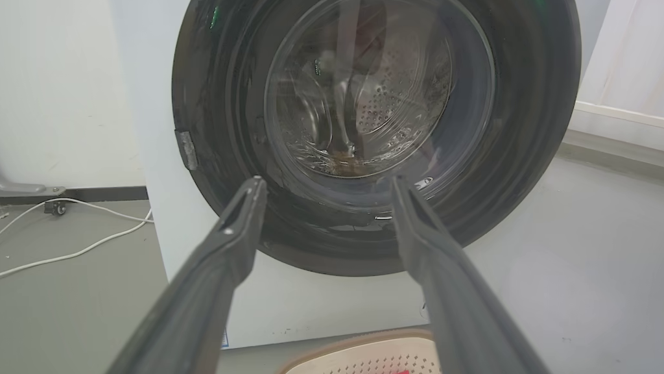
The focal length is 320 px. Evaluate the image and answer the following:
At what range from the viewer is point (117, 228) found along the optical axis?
37.93 inches

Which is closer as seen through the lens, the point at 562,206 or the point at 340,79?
the point at 340,79

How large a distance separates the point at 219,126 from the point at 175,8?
4.88 inches

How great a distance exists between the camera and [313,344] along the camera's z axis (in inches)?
24.75

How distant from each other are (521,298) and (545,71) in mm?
579

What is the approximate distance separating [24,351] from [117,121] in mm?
624

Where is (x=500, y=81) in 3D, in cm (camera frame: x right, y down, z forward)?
(21.5, -13.5, 39.4)

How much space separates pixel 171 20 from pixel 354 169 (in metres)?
0.30

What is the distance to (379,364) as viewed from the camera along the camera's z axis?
0.50m

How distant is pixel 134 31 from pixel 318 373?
0.48m

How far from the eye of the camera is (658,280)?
79.1 centimetres

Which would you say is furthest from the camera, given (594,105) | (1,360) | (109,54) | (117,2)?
(594,105)

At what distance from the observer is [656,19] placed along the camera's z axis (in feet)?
3.62

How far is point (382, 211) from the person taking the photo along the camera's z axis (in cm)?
47.6

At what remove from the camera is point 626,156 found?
1.27m

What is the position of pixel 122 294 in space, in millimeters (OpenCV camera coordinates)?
(-490, 251, 751)

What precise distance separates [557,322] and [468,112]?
0.56 meters

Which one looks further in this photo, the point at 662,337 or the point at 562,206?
the point at 562,206

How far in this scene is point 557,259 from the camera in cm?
85.7

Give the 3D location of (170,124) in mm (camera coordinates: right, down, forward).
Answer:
(-184, -71, 359)

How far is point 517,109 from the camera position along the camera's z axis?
0.40 meters

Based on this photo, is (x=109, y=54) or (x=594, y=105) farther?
(x=594, y=105)

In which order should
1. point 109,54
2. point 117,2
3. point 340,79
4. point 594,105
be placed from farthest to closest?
point 594,105
point 109,54
point 340,79
point 117,2
